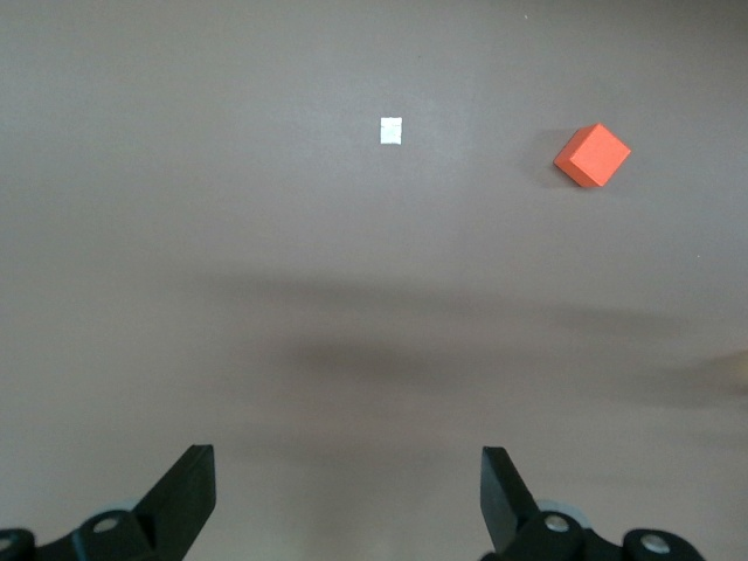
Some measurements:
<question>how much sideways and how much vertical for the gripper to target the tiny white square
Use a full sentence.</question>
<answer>Relative to where the gripper currently aims, the tiny white square lies 2.5 cm to the right and 20.6 cm up.</answer>
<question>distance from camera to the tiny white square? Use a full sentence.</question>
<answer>The tiny white square lies at roughly 52.6 cm from the camera.</answer>
